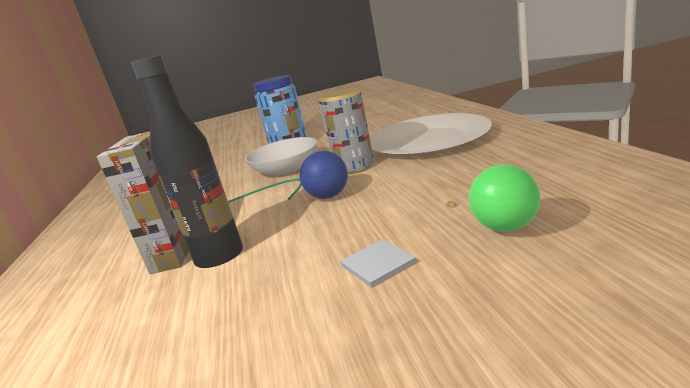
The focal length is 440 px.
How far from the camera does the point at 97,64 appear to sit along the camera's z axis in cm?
128.9

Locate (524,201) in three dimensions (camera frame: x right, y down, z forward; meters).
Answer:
(0.165, 0.007, 0.404)

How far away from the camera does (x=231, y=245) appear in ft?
1.660

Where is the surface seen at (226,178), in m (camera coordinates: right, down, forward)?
(-0.216, -0.027, 0.798)

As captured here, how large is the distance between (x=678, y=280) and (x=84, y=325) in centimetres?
53.2

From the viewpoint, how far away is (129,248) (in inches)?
23.64

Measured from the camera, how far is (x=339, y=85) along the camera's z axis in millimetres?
1502

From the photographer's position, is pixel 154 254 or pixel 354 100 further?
pixel 354 100

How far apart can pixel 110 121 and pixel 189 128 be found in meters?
0.956

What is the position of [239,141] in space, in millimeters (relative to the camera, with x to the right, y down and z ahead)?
(-254, -126, 1053)

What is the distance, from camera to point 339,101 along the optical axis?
0.638 metres

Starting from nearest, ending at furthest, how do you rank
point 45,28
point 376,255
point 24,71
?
point 376,255
point 24,71
point 45,28

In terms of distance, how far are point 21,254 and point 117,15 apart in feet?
2.904

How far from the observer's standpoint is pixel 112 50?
1.306m

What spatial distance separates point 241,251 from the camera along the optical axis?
523 millimetres

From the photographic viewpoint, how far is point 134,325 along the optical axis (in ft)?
1.399

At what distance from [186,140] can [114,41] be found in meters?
1.068

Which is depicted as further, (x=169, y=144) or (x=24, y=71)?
(x=24, y=71)

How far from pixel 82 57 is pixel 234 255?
3.227ft

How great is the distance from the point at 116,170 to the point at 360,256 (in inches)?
10.80

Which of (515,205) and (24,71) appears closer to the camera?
(515,205)

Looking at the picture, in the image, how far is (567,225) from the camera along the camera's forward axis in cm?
42.8

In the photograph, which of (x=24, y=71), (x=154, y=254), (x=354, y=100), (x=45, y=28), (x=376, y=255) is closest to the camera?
(x=376, y=255)
